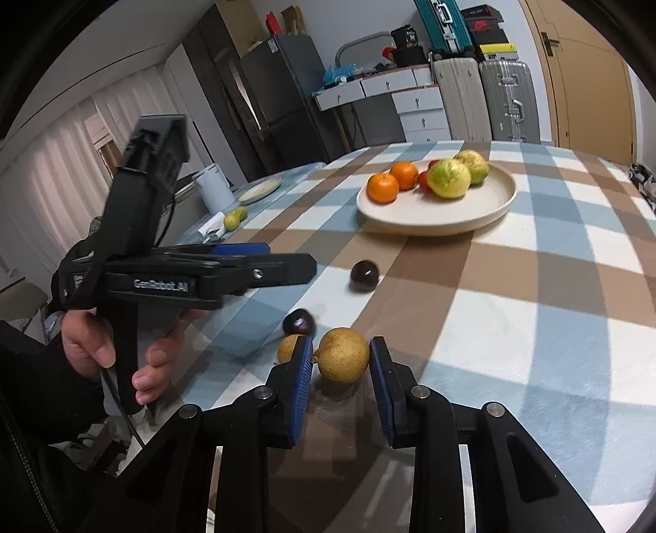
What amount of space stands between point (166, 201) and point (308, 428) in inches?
7.18

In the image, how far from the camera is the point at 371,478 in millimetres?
104

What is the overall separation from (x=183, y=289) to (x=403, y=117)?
1.909 m

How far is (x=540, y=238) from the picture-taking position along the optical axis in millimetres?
181

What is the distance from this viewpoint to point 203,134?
253.4 centimetres

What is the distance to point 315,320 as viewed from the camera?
20.8 centimetres

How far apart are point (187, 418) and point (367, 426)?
0.336ft

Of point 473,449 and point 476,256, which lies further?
point 476,256

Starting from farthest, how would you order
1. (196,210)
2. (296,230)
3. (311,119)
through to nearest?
1. (311,119)
2. (196,210)
3. (296,230)

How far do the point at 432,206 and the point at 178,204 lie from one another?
129.2cm

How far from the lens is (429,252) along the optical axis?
0.223 metres

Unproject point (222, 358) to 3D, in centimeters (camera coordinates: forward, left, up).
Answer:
(21.0, 10.9, -7.0)

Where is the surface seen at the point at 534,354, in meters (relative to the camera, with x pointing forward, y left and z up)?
(0.118, -0.122, -0.044)

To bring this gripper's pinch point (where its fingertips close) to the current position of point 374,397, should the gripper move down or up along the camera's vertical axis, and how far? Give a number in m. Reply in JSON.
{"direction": "down", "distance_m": 0.033}

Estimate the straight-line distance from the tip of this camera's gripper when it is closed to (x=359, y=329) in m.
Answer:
0.059

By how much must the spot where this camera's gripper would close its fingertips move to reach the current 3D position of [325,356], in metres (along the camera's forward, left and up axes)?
(-0.015, 0.008, 0.003)

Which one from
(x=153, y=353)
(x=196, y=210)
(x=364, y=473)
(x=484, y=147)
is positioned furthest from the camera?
(x=196, y=210)

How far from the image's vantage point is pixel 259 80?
1649mm

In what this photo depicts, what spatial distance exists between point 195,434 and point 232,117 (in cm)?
306.6

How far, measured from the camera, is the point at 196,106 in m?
2.204

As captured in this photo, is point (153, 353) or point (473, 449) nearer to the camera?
point (473, 449)

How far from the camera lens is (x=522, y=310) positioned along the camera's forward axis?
14.4cm

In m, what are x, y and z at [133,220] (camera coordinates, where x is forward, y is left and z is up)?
(0.103, 0.116, 0.035)

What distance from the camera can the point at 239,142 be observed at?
242.5 cm

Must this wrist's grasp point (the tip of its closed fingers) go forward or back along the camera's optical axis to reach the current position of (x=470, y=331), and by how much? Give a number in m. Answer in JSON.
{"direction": "forward", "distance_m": 0.021}

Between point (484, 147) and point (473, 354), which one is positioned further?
point (484, 147)

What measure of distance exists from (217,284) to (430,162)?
33.5 centimetres
